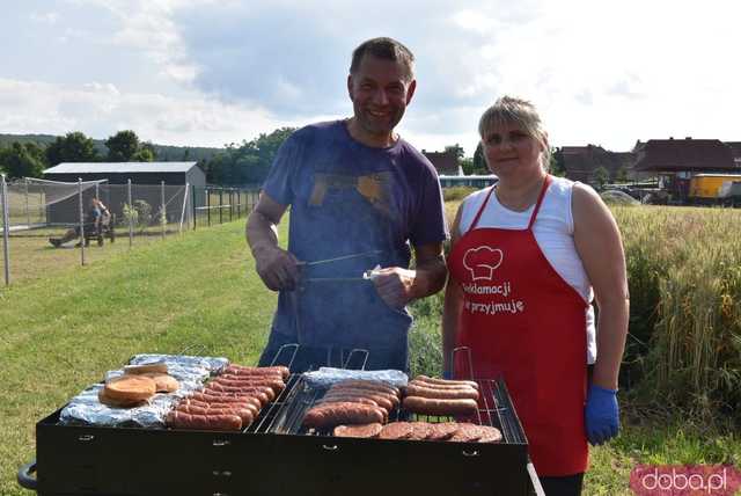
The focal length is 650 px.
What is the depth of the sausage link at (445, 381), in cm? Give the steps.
Endpoints: (413, 378), (478, 386)
True size ≈ 26.3 cm
Size in the image = √((478 − 413)² + (386 − 378)²) = 65 px
Distance from the camera = focal length × true size ÷ size in the image = 650 × 26.3 ÷ 65 = 263.0 cm
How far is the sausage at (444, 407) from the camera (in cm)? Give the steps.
Endpoints: (402, 405), (477, 408)
True size ≈ 28.1 cm
Size in the image = √((477 − 402)² + (408 − 405)²) = 75 px
Distance from the camera = focal length × true size ÷ size in the image = 650 × 28.1 ÷ 75 = 243.5 cm
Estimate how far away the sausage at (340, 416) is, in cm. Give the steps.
Endpoints: (303, 417), (387, 412)
True size ≈ 29.8 cm
Size in the image = √((387 − 303)² + (417 − 412)²) = 84 px
Distance from the camera = focal length × true size ÷ size in the image = 650 × 29.8 ÷ 84 = 230.6 cm
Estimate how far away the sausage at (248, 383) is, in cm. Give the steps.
Endpoints: (215, 378), (285, 386)
True size ≈ 29.1 cm
Size in the image = √((285 − 215)² + (386 − 378)²) = 70 px
Distance from the camera = focal length × true size ÷ size in the image = 650 × 29.1 ÷ 70 = 270.2 cm
